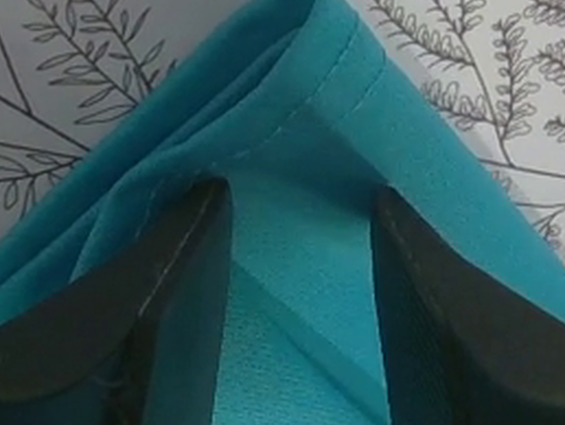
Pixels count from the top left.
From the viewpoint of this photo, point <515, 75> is 16 cm away.
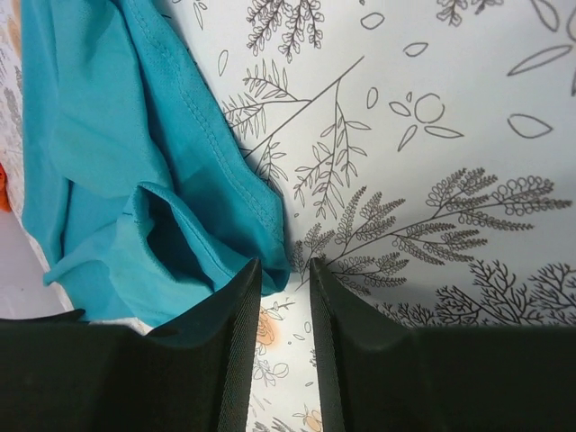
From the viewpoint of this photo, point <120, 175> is 22 cm away.
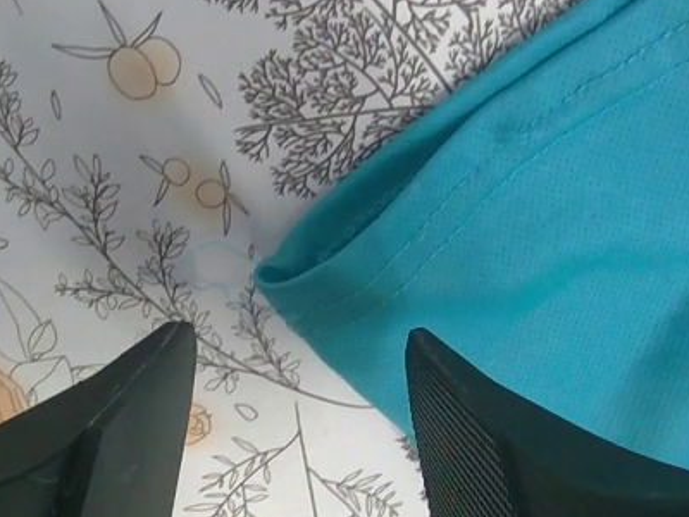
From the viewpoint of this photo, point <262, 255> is 16 cm away.
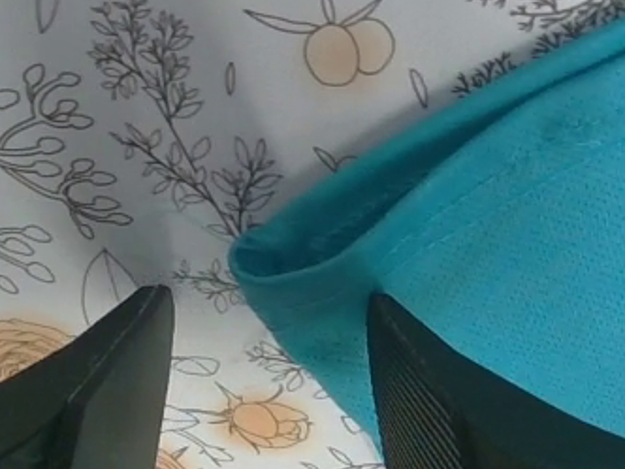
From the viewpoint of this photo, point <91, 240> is 14 cm away.
